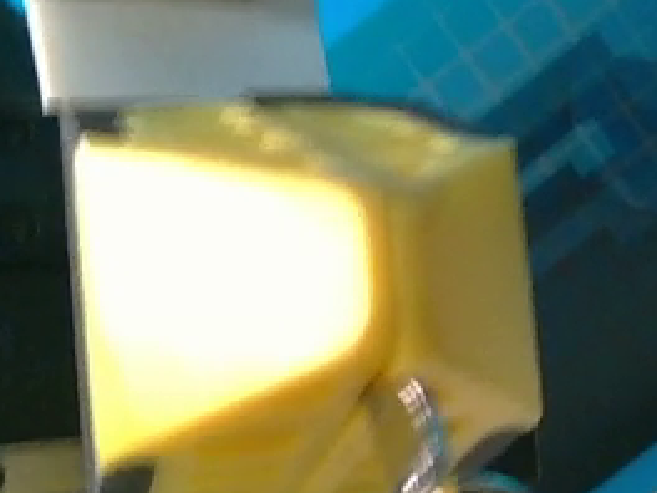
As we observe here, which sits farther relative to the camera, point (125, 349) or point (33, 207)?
point (33, 207)

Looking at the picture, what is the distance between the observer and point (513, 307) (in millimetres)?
101

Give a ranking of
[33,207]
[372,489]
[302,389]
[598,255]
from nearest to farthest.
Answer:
[302,389] → [372,489] → [33,207] → [598,255]

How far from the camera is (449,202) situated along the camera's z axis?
0.09 meters

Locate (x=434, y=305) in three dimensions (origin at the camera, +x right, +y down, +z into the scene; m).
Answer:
(0.009, 0.005, 0.085)

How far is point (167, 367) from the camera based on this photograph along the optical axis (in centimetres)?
9.4

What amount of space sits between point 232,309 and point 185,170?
0.047 ft

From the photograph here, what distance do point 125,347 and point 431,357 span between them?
0.03 meters

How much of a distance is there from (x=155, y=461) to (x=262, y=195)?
1.15 inches

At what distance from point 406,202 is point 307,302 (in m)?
0.01

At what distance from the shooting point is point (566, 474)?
30.90 inches

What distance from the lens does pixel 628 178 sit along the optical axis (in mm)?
745

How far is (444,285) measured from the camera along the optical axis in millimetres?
87

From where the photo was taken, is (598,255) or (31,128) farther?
(598,255)

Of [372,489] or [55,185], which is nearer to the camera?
[372,489]

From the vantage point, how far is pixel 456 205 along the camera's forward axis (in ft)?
0.30

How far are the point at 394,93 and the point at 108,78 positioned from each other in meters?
0.58

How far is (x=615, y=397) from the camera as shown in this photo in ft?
2.54

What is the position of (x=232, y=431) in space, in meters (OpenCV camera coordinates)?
(-0.009, 0.017, 0.092)

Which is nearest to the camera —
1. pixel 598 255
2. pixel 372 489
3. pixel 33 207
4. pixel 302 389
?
pixel 302 389

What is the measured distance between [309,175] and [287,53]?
0.280 ft

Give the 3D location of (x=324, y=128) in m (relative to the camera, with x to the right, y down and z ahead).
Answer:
(0.000, -0.014, 0.118)

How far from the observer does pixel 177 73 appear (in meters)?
0.16
